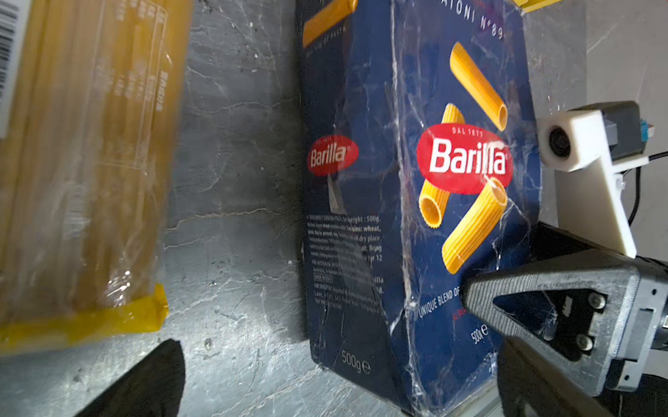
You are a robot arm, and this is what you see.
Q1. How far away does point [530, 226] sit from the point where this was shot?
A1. 21.2 cm

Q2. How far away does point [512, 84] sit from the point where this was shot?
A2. 19.9 cm

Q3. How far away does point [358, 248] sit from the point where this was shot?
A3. 14.4 cm

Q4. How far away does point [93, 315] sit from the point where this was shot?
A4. 10.6 cm

